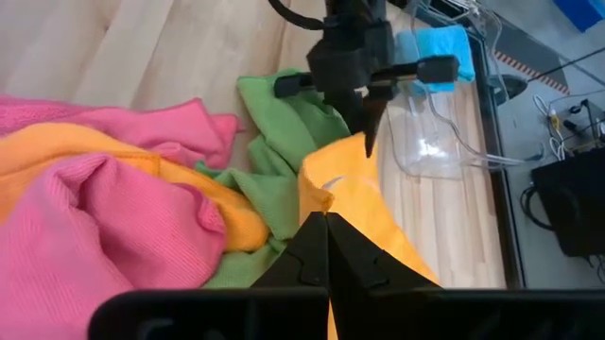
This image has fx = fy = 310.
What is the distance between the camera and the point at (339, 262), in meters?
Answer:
0.079 m.
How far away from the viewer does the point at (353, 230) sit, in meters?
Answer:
0.088 m.
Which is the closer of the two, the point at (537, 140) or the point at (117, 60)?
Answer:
The point at (117, 60).
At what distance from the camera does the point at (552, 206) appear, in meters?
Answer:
1.879 m.
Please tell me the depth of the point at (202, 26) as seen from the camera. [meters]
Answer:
0.362 m.
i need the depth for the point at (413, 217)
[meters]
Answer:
0.405 m.
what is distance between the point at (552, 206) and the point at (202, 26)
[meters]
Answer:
2.298 m.
